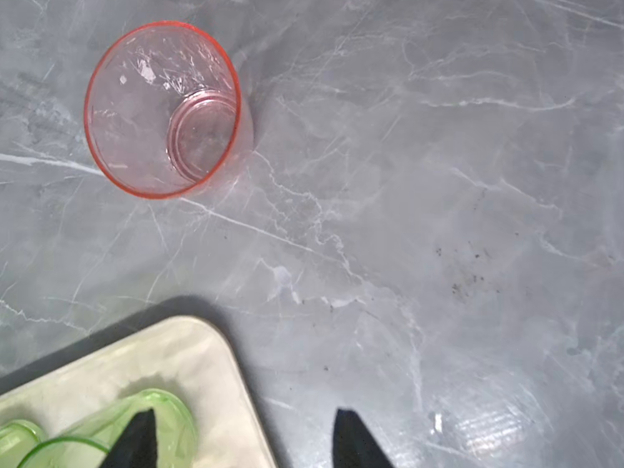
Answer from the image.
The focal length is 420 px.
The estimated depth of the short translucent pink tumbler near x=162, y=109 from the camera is 28.6 cm.
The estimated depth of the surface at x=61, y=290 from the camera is 29.4 cm.
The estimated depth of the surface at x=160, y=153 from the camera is 28.6 cm.
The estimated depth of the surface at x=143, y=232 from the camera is 28.9 cm.
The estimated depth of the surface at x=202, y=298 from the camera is 28.8 cm.
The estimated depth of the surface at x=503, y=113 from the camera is 27.5 cm.
